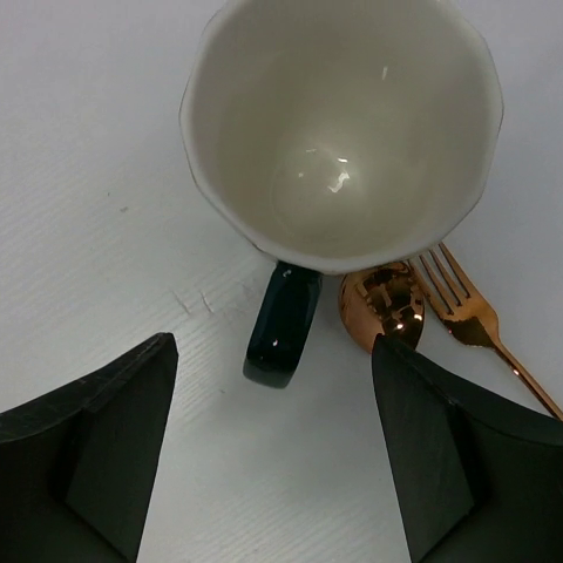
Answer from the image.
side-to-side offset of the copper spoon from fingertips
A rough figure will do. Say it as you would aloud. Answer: Right two inches.
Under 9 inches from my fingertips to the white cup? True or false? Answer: True.
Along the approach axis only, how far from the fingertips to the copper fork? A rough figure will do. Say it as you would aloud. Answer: Two inches.
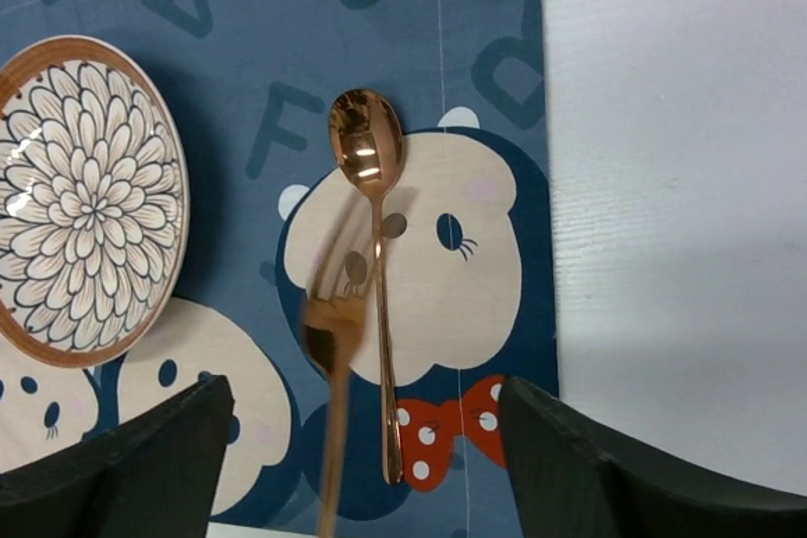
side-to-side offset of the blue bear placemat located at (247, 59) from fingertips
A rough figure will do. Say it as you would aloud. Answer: Left three inches.
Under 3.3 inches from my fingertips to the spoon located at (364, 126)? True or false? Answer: False.
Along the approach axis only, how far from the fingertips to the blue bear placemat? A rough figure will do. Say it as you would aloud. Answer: Nine inches.
